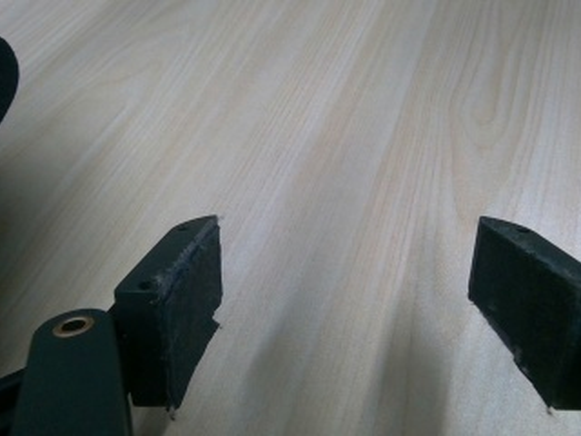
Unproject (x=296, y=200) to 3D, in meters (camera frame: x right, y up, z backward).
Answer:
(0.003, 0.007, -0.153)

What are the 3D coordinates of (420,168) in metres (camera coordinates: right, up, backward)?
(0.052, 0.020, -0.155)

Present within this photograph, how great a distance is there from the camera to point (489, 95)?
0.172 metres

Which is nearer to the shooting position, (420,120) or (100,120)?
(420,120)

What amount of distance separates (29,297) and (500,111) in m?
0.199

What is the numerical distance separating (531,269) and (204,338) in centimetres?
7.1

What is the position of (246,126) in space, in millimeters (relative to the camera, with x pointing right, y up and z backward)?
(-20, 41, -177)

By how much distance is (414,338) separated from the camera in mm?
121

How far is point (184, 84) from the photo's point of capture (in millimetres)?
197

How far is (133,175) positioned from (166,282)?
0.111 meters

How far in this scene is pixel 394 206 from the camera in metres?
0.147

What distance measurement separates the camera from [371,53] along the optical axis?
19.5 cm

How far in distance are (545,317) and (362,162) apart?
0.325ft

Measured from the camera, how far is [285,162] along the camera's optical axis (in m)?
0.164

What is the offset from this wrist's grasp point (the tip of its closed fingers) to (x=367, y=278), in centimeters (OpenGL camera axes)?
(1.0, -1.3, -2.0)

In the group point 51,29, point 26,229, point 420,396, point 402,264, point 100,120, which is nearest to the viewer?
point 420,396

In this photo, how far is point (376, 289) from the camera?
13.1 centimetres

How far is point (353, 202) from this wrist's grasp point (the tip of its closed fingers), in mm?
40

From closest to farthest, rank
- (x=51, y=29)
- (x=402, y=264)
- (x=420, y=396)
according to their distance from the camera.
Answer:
(x=420, y=396) → (x=402, y=264) → (x=51, y=29)

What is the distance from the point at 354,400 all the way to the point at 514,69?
165mm

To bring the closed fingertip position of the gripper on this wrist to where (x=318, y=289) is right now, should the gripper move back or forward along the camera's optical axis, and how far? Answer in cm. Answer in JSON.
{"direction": "forward", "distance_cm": 2.0}

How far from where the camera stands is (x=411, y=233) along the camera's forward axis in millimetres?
140

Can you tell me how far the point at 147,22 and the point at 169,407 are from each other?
221mm

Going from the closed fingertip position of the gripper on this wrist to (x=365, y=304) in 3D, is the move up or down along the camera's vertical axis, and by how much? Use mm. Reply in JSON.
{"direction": "down", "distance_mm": 21}

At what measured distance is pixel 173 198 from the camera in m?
0.160

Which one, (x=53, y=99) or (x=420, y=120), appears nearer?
(x=420, y=120)

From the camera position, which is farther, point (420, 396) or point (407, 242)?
point (407, 242)
